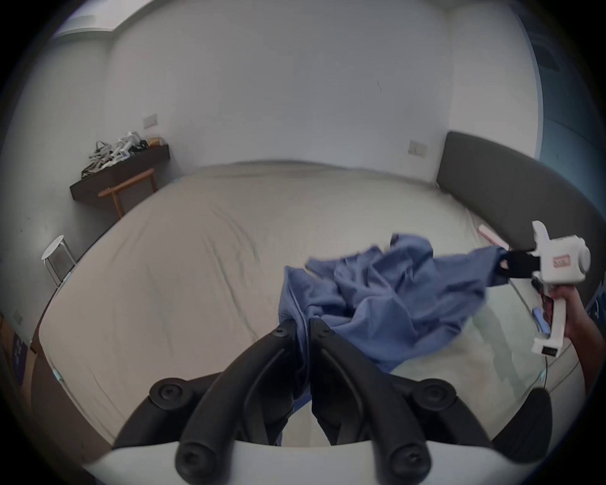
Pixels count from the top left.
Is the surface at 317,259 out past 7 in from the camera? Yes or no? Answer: Yes
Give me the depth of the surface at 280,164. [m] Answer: Approximately 1.125 m
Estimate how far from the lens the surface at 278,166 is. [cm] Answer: Approximately 108.4 cm
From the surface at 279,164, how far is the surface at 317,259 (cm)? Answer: Approximately 94.7 cm
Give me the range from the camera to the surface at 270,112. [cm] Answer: Approximately 99.6 cm
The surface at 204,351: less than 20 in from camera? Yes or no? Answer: Yes
